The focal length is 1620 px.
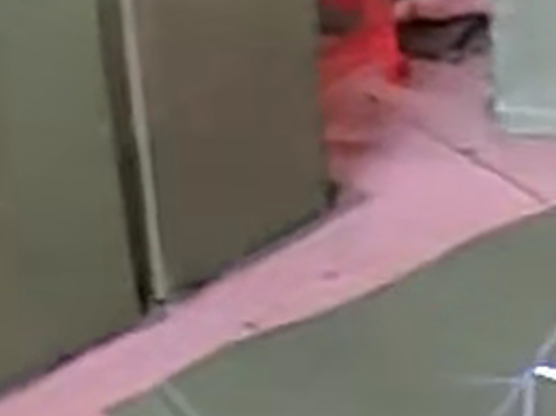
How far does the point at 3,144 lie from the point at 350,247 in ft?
1.321

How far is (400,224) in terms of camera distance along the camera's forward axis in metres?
1.793

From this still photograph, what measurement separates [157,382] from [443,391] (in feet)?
0.867

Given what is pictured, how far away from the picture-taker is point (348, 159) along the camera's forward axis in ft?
6.274

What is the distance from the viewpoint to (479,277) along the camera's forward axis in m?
1.502

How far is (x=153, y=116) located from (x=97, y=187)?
9.2cm

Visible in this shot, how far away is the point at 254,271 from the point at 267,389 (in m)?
0.255

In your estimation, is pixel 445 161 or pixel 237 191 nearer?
pixel 237 191

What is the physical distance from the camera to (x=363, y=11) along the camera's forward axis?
6.965 feet

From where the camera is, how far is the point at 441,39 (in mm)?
2158

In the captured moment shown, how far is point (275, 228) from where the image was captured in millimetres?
1789

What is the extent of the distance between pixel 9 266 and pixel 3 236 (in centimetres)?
3.0

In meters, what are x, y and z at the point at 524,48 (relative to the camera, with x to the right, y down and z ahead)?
(0.279, -0.181, 1.831)

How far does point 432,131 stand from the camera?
6.389ft

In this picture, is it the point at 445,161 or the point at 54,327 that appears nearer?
the point at 54,327

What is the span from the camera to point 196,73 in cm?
163.4

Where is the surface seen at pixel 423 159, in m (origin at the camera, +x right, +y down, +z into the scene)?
(0.171, -0.057, 1.904)

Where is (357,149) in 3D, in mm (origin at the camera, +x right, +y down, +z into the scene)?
(94, -70, 1927)

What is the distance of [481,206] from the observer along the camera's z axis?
5.948ft

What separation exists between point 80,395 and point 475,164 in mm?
594
